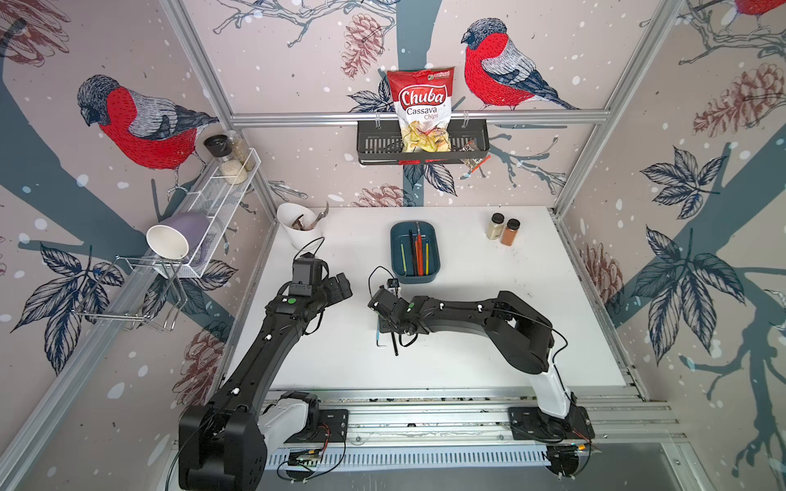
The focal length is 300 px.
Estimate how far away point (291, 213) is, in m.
1.061
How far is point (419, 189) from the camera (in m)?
1.213
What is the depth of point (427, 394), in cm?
82.0
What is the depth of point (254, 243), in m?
1.169
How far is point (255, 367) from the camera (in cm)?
46.6
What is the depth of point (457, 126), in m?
0.950
